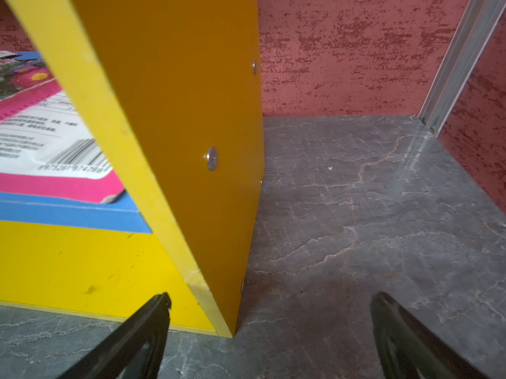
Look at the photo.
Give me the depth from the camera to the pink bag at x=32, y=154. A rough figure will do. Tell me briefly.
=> It's roughly 91 millimetres from the lens.
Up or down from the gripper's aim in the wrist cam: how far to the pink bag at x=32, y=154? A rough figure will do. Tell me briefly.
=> Roughly 58 millimetres up.
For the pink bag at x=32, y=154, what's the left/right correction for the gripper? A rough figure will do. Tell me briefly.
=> Looks like 101 millimetres left.
